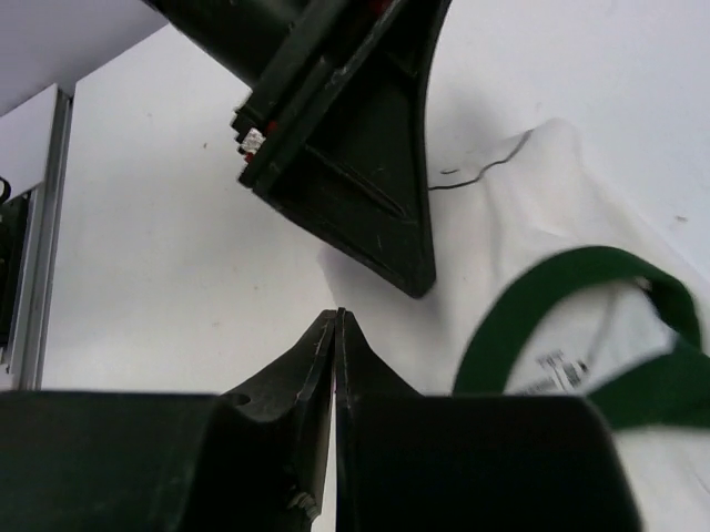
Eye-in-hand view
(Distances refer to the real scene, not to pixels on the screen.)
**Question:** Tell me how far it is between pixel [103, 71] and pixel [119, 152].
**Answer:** 18.0 centimeters

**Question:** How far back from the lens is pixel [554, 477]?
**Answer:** 3.0 centimeters

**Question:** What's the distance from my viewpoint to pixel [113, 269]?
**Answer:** 43.2 centimeters

